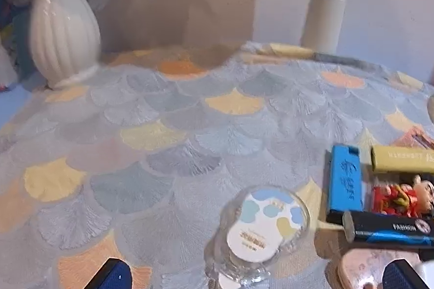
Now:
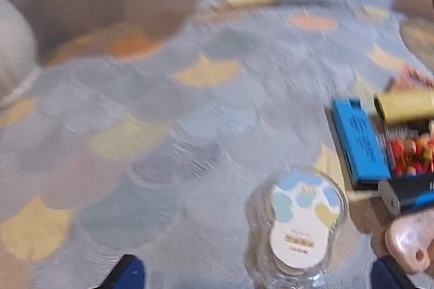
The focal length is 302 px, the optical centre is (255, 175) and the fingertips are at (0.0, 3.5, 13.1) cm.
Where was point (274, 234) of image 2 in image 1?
[233, 228]
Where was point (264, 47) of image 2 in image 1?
[289, 91]
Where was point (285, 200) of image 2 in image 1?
[253, 207]
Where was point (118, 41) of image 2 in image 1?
[168, 60]
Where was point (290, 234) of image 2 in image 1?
[247, 232]
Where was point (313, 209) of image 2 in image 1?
[276, 219]
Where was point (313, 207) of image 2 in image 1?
[276, 218]
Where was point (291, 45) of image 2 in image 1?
[314, 94]
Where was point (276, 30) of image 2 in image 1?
[306, 80]
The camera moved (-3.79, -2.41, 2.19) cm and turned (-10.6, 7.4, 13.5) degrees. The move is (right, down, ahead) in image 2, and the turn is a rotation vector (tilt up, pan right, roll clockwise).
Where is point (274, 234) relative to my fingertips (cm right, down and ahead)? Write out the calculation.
Match in image 1: (233, 228)
Lens distortion: small
With the camera's turn undone = (233, 228) rotated by (10.6, -7.4, -13.5) degrees = (201, 181)
Disparity in x = 201 - 274 = -73 px
Pixels from centre = 201 - 255 = -54 px
Depth = (focal length * move right - pixels from centre * move ahead) / disparity = (302 * (-3.79) - (-54) * 2.19) / (-73) = (-1144.58 - (-118.26)) / (-73) = -1026.32 / (-73) = 14.1 cm
Right of the camera = (x - centre x) * depth / focal length = (274 - 255) * 14.1 / 302 = 0.9 cm
Down from the camera = (y - centre y) * depth / focal length = (234 - 175) * 14.1 / 302 = 2.8 cm
Offset = (right, down, depth) - fingertips = (0.9, 2.8, 14.1) - (0.0, 3.5, 13.1) = (0.9, -0.7, 1.0) cm
Between the fingers? maybe
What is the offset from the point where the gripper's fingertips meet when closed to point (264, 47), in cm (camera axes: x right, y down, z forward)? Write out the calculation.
Match in image 1: (289, 91)
Lens distortion: small
With the camera's turn undone = (289, 91) rotated by (10.6, -7.4, -13.5) degrees = (222, 26)
Disparity in x = 222 - 264 = -42 px
Pixels from centre = 222 - 255 = -33 px
Depth = (focal length * move right - pixels from centre * move ahead) / disparity = (302 * (-3.79) - (-33) * 2.19) / (-42) = (-1144.58 - (-72.27)) / (-42) = -1072.31 / (-42) = 25.5 cm
Right of the camera ≈ 0.8 cm
Down from the camera ≈ -11.5 cm
Offset = (right, down, depth) - fingertips = (0.8, -11.5, 25.5) - (0.0, 3.5, 13.1) = (0.8, -15.0, 12.4) cm
Between the fingers? no
